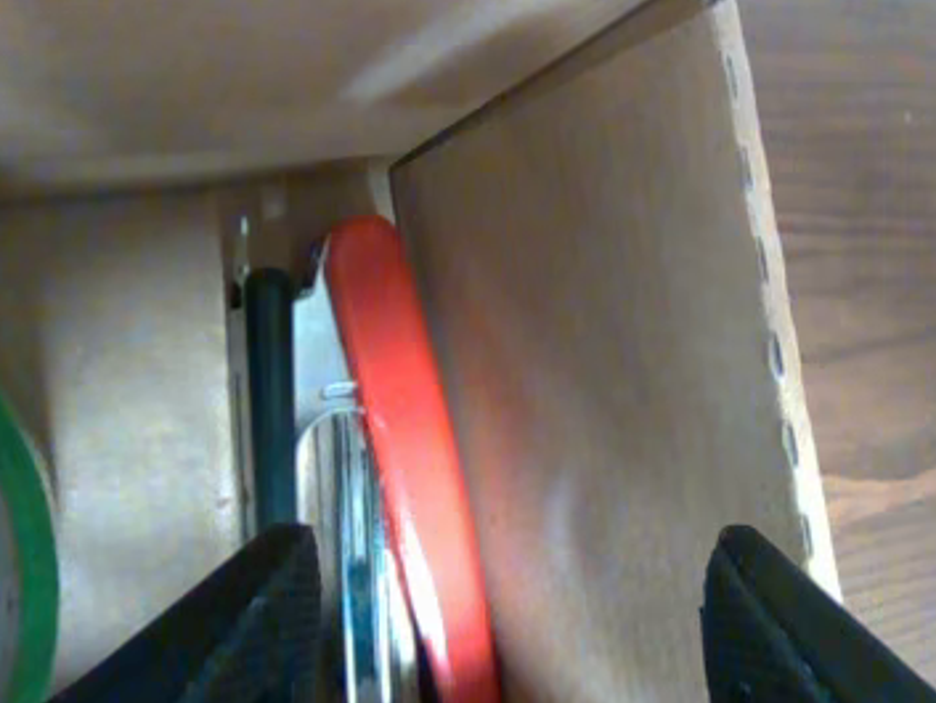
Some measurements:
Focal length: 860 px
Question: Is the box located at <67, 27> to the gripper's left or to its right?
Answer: Left, I think.

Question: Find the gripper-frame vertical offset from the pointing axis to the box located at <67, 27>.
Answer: You'd move 5.7 cm up.

